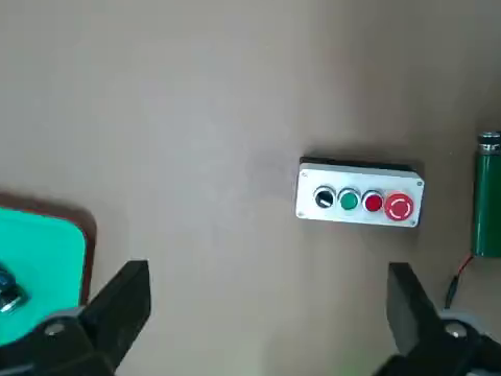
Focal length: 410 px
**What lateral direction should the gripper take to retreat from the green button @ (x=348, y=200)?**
left

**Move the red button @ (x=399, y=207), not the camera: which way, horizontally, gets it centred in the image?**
left

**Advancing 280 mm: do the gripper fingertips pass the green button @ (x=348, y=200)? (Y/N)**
N

